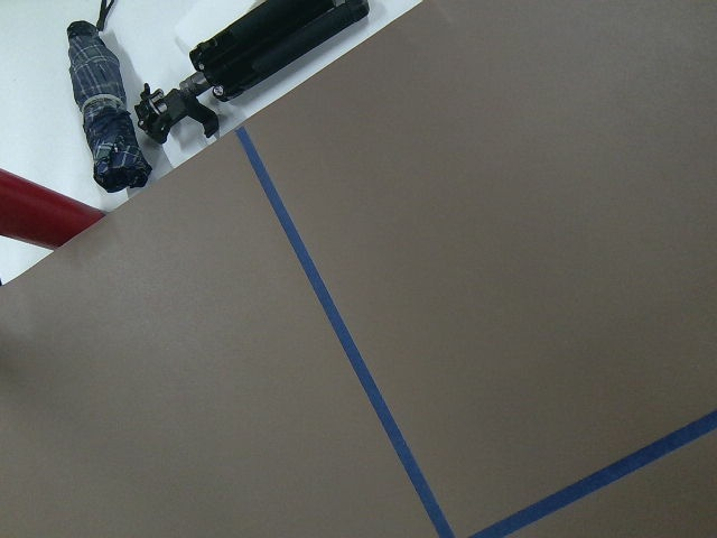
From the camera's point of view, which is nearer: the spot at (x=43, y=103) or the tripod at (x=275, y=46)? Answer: The tripod at (x=275, y=46).
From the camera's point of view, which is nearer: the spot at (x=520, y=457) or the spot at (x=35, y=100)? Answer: The spot at (x=520, y=457).
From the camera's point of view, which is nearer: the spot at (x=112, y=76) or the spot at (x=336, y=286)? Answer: The spot at (x=336, y=286).
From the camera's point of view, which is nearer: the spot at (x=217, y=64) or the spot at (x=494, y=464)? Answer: The spot at (x=494, y=464).
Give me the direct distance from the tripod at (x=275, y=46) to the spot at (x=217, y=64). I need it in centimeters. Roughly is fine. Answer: 7 cm.
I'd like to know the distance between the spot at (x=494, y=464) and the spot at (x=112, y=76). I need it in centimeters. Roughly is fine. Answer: 60 cm.
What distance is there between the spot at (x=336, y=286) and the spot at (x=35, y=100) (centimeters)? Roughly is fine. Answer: 54 cm.
